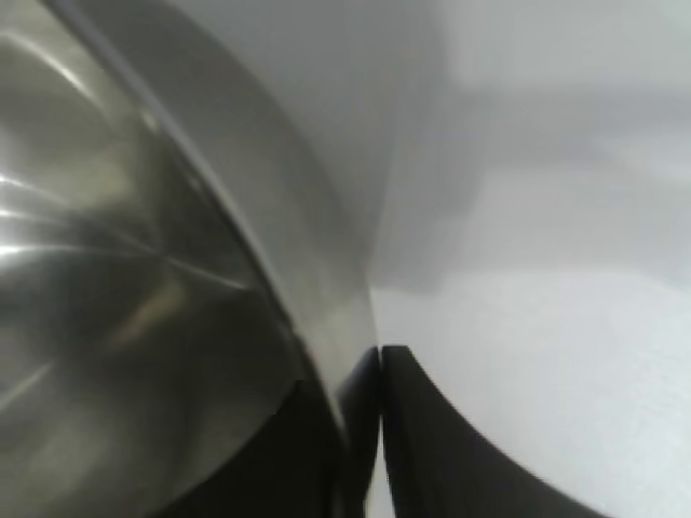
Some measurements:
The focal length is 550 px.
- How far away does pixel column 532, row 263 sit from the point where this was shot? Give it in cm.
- 15.6 cm.
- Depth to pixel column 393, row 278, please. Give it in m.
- 0.171 m.
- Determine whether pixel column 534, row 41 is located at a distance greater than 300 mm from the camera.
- No.
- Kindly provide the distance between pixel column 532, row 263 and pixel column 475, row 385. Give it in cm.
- 4.4 cm.
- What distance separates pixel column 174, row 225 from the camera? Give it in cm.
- 20.2 cm.
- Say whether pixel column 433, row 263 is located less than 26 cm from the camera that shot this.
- Yes.
